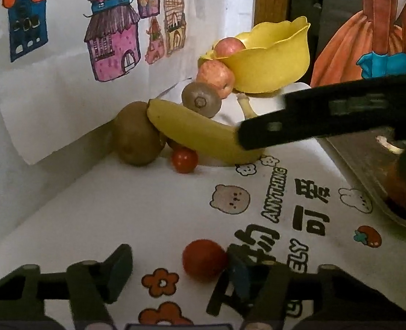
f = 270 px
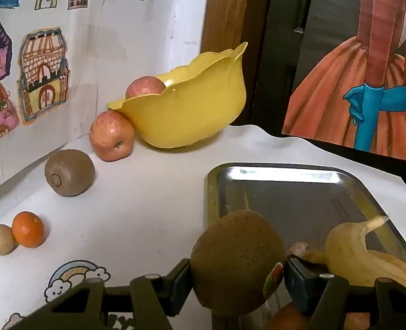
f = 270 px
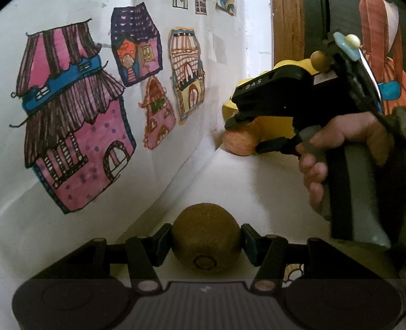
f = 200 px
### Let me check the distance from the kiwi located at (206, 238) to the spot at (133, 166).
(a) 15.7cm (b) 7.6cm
b

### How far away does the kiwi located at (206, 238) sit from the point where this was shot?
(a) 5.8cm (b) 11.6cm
b

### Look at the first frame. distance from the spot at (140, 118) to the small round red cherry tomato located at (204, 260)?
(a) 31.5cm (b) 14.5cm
b

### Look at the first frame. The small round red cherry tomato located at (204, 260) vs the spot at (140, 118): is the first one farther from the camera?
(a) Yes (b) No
b

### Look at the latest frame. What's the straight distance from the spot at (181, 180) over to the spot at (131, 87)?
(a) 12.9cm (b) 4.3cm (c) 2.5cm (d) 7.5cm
a

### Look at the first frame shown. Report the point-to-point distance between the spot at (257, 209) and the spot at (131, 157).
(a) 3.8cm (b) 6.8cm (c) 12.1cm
c

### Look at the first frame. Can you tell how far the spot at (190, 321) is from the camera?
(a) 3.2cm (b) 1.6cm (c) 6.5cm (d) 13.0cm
d

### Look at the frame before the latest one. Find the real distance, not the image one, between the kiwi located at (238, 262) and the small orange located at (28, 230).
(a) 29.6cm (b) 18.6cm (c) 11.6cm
b

